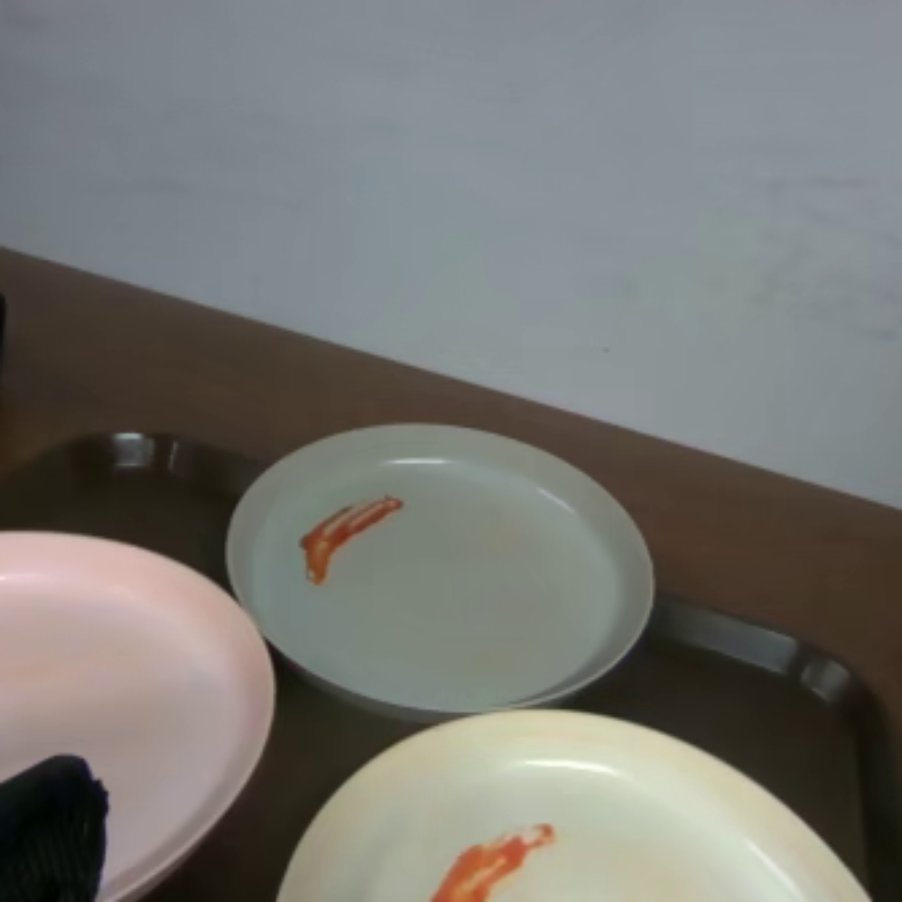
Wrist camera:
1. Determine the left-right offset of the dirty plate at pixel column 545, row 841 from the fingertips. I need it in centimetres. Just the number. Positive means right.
0.9
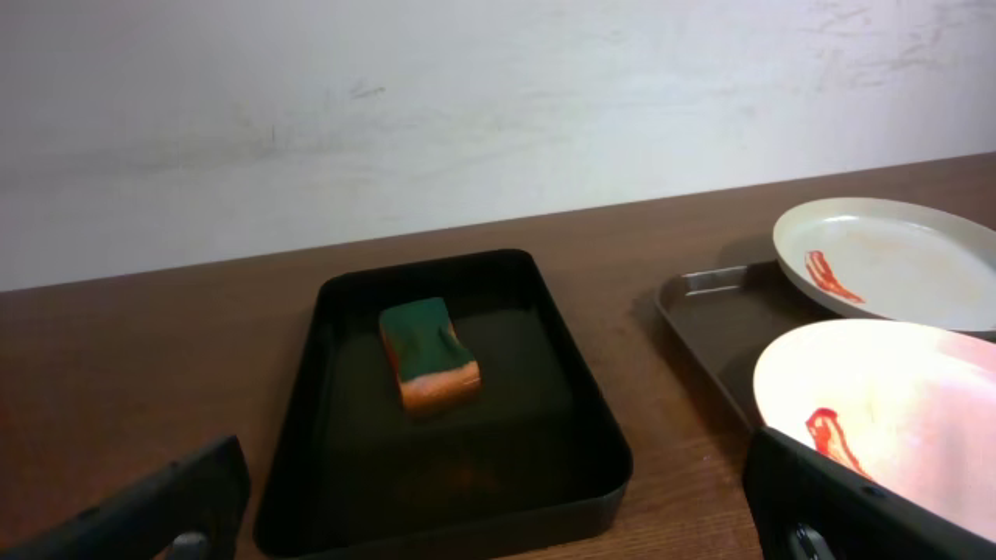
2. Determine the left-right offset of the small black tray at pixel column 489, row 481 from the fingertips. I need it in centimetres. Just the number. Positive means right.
-0.6
